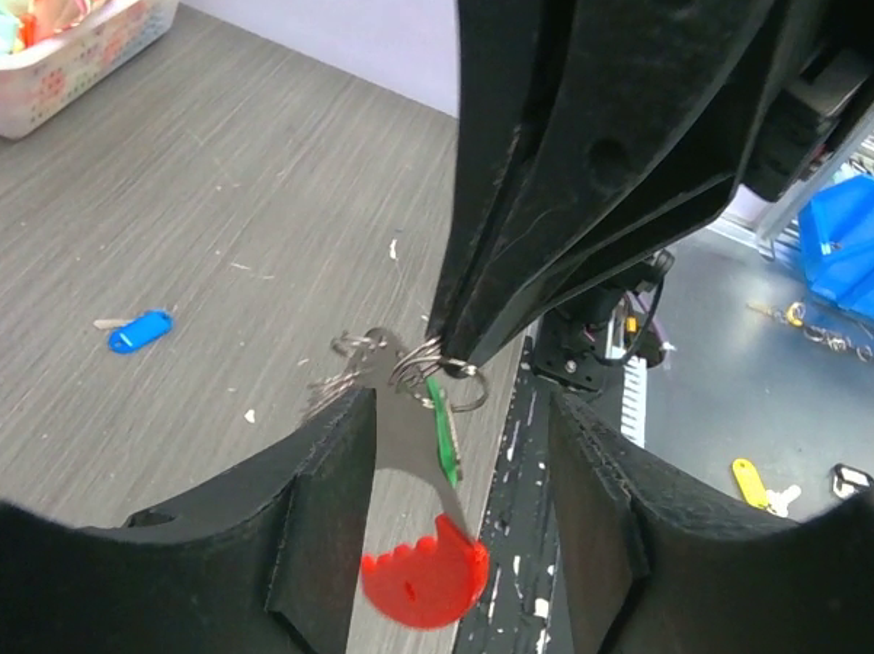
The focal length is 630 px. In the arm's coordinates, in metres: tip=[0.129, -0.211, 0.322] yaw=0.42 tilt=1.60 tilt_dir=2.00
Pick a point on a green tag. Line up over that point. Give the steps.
Green tag: pixel (450, 459)
Where the gripper would land: (458, 397)
Gap right in the image ≈ 0.005 m
Gap up in the image ≈ -0.003 m
Image right, in the arm's axes = (cos(yaw), sin(yaw)) = (cos(0.42), sin(0.42)) = (0.913, 0.408)
Image up, in the arm's axes = (-sin(yaw), cos(yaw)) = (-0.408, 0.913)
Move = gap right × image right + gap up × image up = 0.005 × (0.913, 0.408) + (-0.003) × (-0.408, 0.913) = (0.006, -0.001) m
Target = tip + move = (0.129, -0.211) + (0.006, -0.001) = (0.135, -0.212) m
Distance to move = √(0.006² + (-0.001)²) = 0.006 m
Lined up before moving (within 0.02 m)? 0.006 < 0.02, so yes
